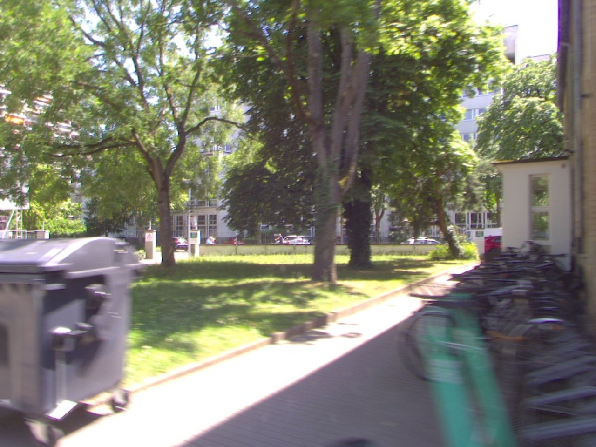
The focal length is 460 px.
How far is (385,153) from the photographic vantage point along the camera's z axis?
713 inches

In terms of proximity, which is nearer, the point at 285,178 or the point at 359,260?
the point at 359,260

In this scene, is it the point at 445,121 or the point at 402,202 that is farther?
the point at 402,202

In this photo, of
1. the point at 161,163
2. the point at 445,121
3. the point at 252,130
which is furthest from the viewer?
the point at 252,130

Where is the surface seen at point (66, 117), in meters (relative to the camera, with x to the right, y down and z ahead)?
(-6.78, -2.99, 12.99)

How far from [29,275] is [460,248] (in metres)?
23.8

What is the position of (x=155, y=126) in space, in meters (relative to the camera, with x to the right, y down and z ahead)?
(-4.76, -3.10, 14.96)

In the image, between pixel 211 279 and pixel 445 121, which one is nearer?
pixel 211 279

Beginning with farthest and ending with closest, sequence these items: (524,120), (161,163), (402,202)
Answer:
(524,120) → (402,202) → (161,163)

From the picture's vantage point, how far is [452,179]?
21.6m

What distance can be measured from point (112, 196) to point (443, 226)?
17.1 meters

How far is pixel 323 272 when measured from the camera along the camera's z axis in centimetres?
1155

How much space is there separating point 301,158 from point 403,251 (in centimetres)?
1344

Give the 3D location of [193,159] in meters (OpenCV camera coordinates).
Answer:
(-5.42, -3.16, 23.23)

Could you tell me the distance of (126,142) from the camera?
1770 centimetres

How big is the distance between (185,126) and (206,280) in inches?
306

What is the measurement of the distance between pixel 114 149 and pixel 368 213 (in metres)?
10.4

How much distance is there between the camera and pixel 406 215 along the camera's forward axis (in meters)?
24.5

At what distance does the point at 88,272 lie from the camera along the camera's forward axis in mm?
3226

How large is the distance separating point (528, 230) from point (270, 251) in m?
17.0

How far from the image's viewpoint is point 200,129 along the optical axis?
63.2 feet

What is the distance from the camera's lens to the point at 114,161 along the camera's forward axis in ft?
60.8

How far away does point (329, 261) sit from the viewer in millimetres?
11562
